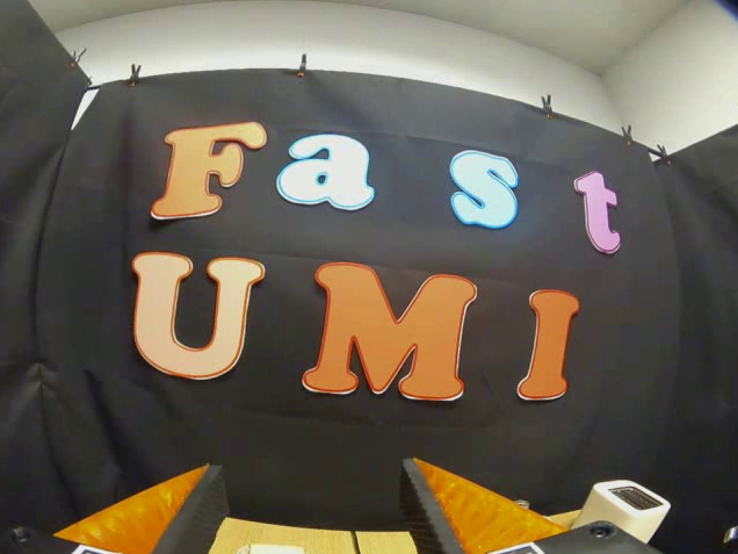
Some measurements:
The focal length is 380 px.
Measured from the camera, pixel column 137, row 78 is 86.1cm away.
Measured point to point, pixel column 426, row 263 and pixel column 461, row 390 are 32.2cm apart.
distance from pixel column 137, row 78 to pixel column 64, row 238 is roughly 66.6cm
